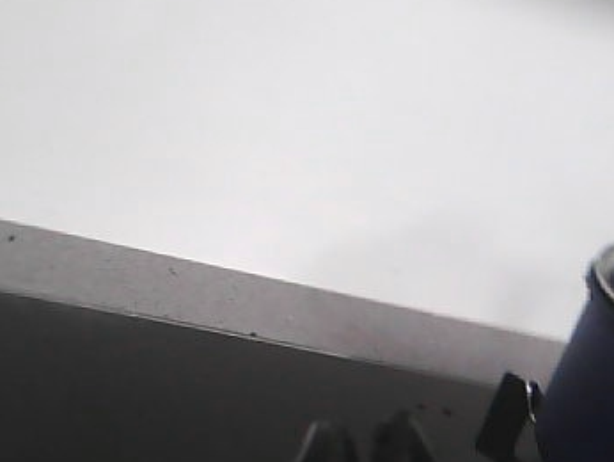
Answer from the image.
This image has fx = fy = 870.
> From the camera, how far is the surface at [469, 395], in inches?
20.9 in
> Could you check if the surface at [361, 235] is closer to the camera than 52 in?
yes
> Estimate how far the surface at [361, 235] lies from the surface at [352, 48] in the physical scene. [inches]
5.1 in
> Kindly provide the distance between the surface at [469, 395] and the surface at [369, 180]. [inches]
6.2 in
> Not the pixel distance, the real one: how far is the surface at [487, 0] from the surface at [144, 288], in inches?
11.0 in
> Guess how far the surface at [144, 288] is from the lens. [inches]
21.8 in
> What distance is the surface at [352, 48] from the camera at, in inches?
21.7 in
